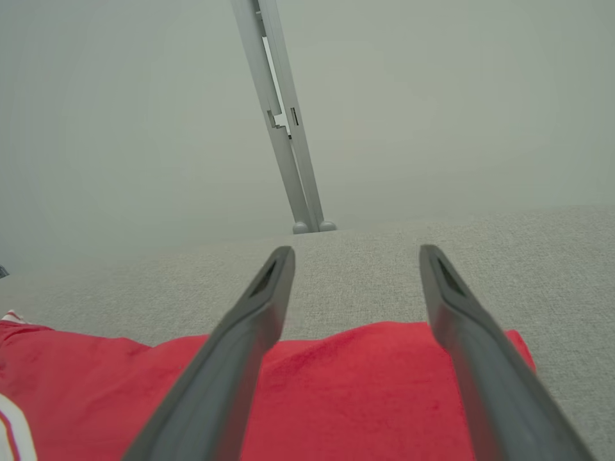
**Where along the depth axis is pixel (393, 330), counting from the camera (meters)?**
0.225 m.

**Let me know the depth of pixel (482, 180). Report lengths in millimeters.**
653 mm.

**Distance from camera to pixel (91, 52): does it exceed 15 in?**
Yes.

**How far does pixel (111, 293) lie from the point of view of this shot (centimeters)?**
41.8 cm.

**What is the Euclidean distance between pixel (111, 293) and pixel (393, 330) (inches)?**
14.2 in.

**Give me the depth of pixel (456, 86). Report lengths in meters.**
0.576 m.

